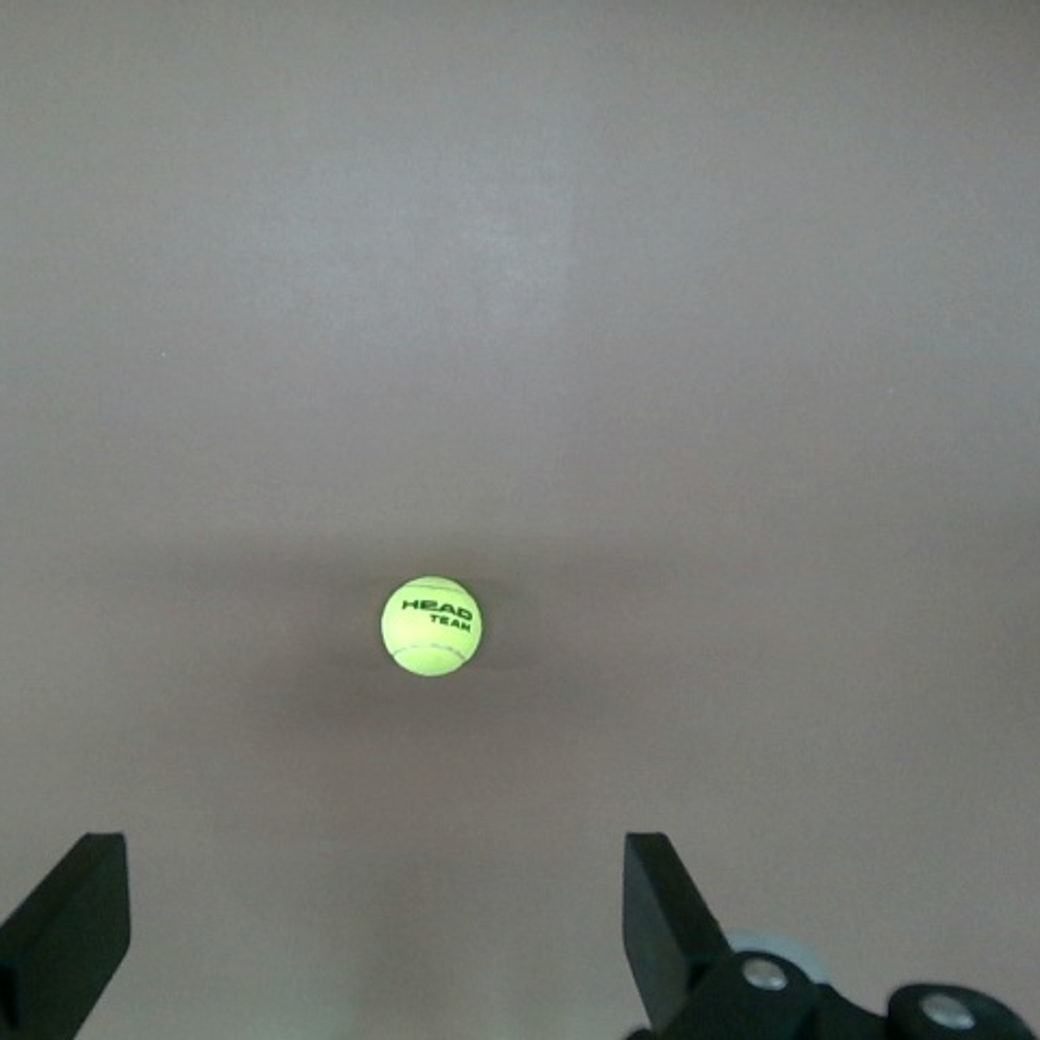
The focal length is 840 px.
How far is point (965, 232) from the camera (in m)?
0.545
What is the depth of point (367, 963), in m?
0.645
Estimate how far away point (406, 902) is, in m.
0.635
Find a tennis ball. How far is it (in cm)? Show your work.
Position in the image: (432, 618)
Edges: (382, 626), (482, 626)
Size in the image = 482 - 382 = 100 px
Physical size ~ 6.5 cm
Depth = focal length * physical size / size in the image = 840 * 6.5 / 100 = 54.6 cm
